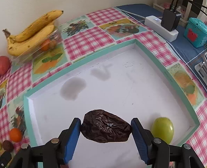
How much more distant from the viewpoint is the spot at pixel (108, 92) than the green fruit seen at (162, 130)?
Approximately 7.5 cm.

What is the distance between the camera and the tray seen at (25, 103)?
Approximately 18.9 cm.

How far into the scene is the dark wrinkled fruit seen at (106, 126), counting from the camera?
Approximately 9.5 cm.

